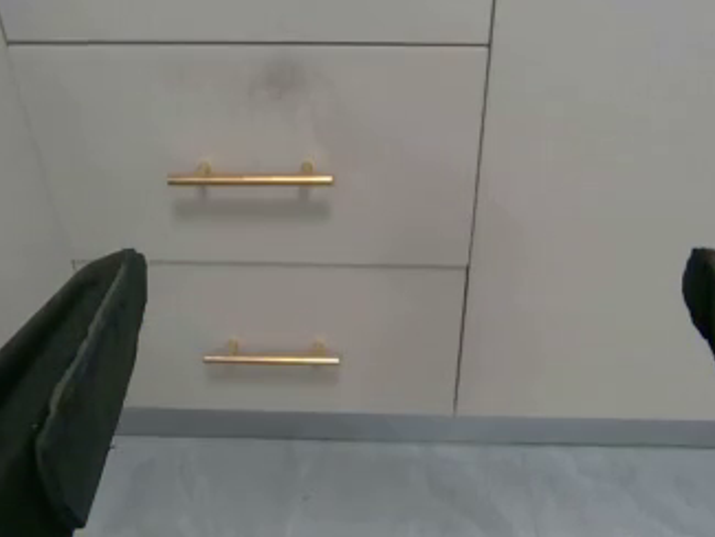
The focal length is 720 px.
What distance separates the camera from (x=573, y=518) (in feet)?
2.930

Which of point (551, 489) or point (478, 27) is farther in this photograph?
point (551, 489)

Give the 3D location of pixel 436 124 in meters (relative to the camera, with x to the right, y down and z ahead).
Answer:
(0.075, -0.136, 0.684)

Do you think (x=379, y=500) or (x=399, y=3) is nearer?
(x=399, y=3)

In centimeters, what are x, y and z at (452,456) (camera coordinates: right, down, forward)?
(12.8, 25.4, 95.9)

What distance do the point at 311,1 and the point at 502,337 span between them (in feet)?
1.443

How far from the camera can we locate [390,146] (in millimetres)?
698

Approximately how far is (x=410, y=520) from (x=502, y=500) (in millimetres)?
123

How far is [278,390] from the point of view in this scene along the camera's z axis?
0.911 metres

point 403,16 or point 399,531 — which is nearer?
point 403,16

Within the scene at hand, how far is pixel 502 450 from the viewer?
966 millimetres

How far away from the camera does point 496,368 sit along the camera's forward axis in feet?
2.883

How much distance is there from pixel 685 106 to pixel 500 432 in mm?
492

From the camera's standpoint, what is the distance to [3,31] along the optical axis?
634 mm

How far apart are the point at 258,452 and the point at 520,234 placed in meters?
0.471

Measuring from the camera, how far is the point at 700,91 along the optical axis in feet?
2.186

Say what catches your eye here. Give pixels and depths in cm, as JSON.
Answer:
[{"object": "drawers", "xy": [247, 133], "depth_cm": 68.9}]

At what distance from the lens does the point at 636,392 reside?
90.1 centimetres
